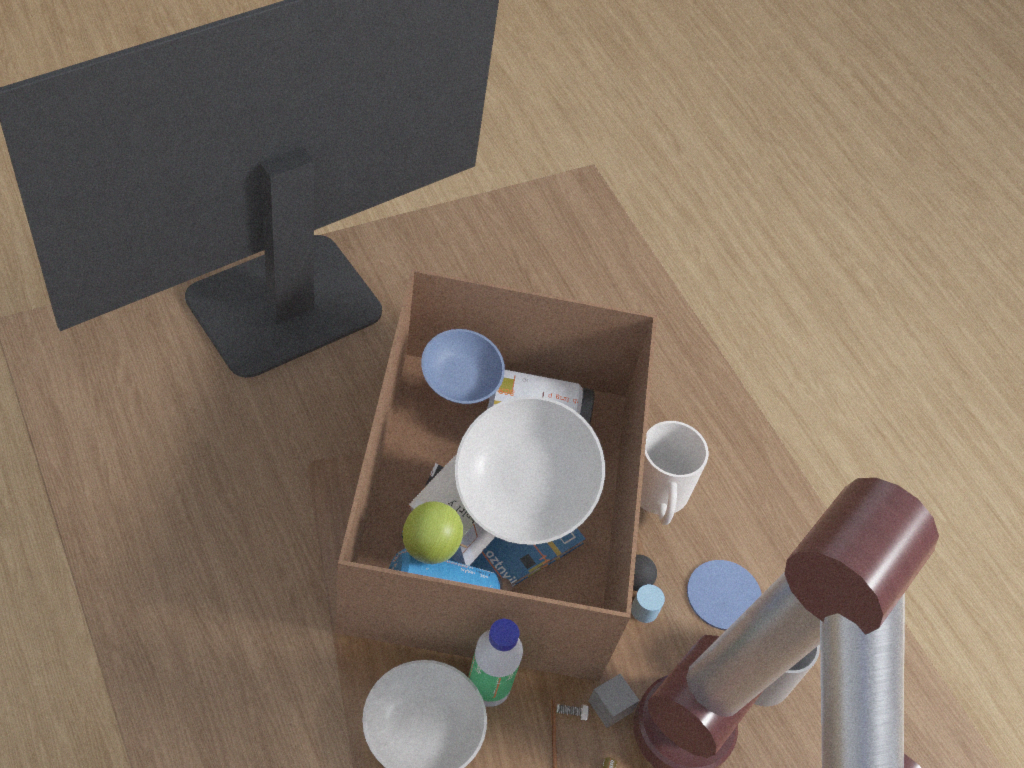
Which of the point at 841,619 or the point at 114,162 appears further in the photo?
the point at 114,162

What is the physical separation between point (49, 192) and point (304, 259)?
35.6 cm

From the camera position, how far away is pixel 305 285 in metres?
1.570

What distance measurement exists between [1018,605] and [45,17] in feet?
9.025

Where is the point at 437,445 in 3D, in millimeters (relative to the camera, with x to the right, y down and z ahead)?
(-93, 76, 1530)

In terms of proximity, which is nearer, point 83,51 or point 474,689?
point 474,689

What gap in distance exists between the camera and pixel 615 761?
4.322 feet

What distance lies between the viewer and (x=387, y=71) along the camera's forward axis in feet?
4.606

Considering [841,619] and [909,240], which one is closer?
[841,619]

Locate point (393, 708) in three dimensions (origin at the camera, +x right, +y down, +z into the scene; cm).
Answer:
(-12.8, 35.0, 132.6)

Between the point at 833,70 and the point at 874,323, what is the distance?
3.015 ft

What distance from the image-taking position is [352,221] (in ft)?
9.627

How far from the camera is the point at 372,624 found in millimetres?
1342

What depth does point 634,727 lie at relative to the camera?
4.414 feet

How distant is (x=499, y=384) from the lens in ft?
4.840

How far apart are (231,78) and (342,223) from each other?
165.9 centimetres

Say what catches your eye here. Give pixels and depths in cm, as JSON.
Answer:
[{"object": "mug", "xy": [671, 457], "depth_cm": 154.7}, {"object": "monitor", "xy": [245, 162], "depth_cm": 137.8}]

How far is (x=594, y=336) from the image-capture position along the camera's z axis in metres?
1.520
